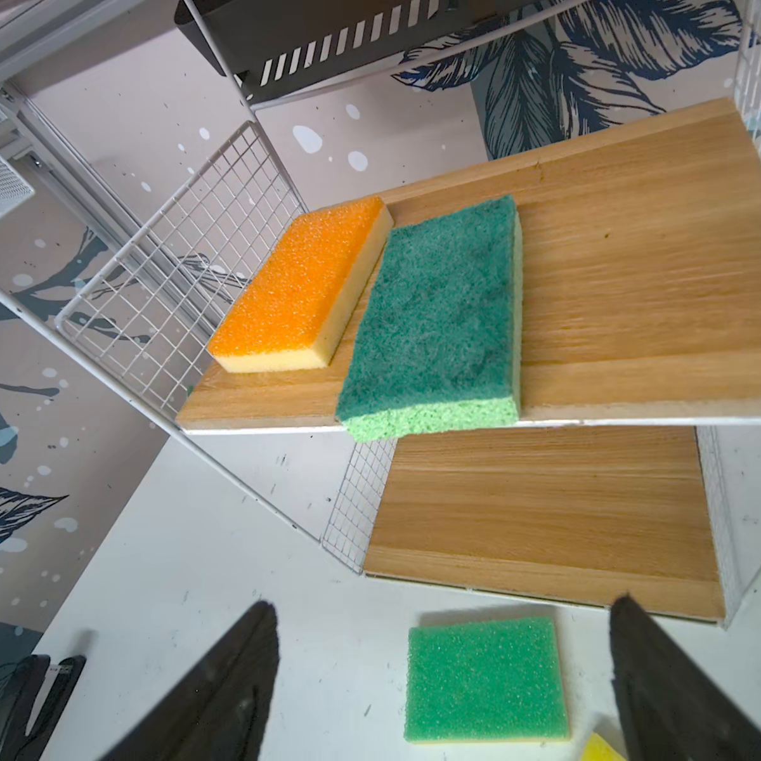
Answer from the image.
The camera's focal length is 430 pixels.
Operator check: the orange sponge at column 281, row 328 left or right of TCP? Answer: left
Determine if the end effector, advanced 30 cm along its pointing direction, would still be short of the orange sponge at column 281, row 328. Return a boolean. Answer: false
